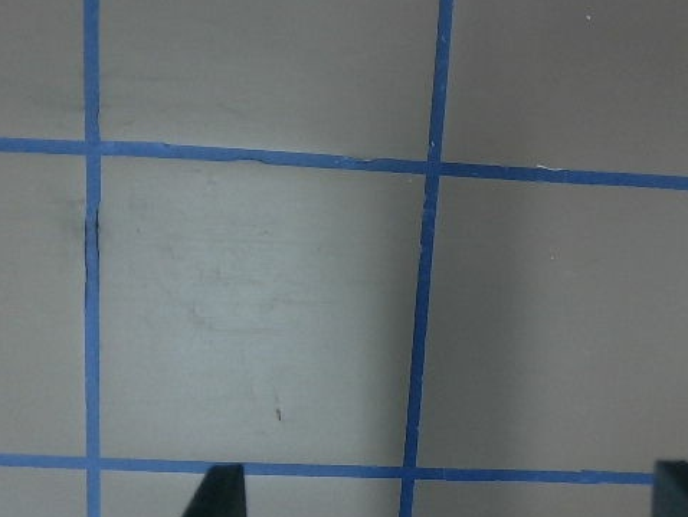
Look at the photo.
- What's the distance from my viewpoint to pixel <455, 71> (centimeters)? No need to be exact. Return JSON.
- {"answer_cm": 47}
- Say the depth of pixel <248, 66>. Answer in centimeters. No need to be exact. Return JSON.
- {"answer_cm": 47}
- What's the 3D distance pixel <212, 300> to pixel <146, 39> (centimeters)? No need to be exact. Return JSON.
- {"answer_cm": 19}
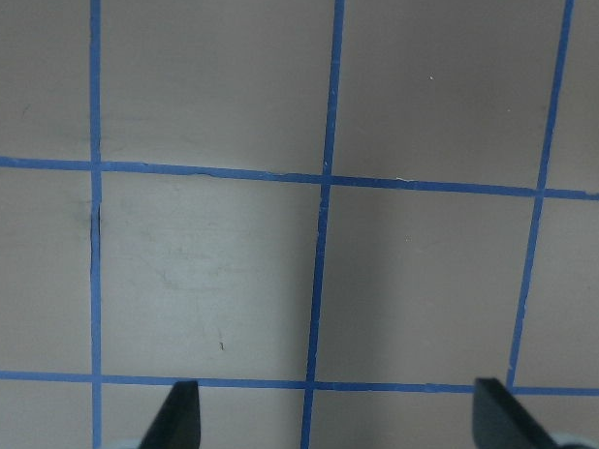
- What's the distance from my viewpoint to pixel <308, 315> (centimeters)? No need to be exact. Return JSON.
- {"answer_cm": 51}
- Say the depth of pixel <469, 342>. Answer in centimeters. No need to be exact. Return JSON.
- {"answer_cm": 53}
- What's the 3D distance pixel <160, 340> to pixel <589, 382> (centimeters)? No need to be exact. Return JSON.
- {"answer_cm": 52}
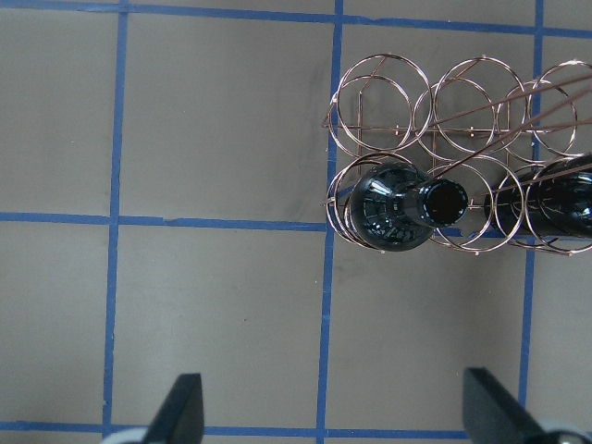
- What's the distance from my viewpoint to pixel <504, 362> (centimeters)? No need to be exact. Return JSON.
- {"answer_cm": 50}
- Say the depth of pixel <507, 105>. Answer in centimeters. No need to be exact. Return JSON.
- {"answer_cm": 50}
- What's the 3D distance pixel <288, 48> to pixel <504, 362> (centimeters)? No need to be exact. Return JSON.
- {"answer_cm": 44}
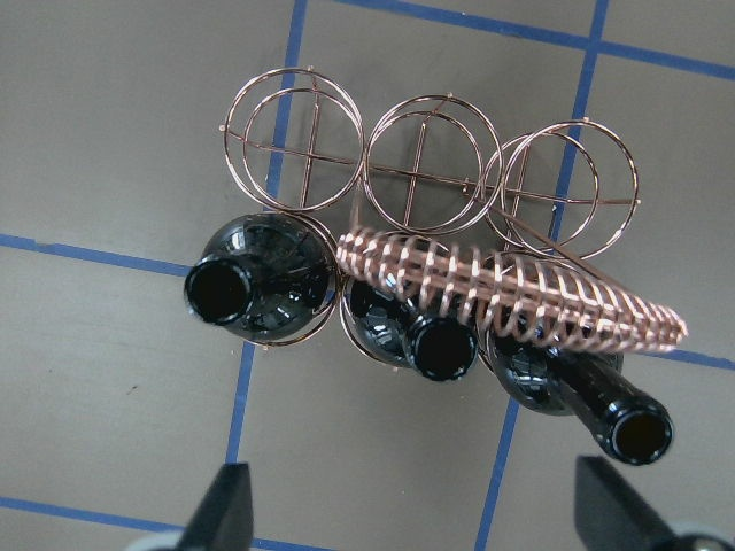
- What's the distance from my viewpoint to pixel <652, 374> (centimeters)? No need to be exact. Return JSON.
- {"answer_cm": 47}
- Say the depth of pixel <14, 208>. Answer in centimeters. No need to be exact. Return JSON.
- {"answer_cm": 45}
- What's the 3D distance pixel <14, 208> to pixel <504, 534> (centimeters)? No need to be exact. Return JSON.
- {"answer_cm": 52}
